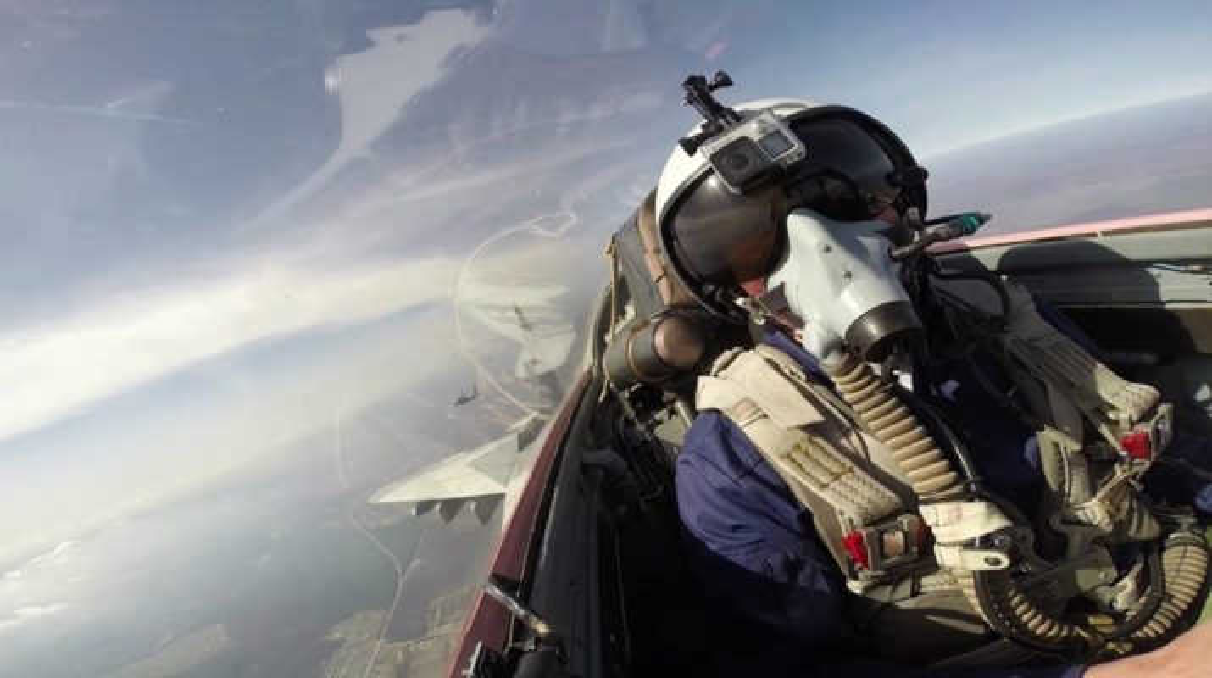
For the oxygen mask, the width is 12.0 centimeters.
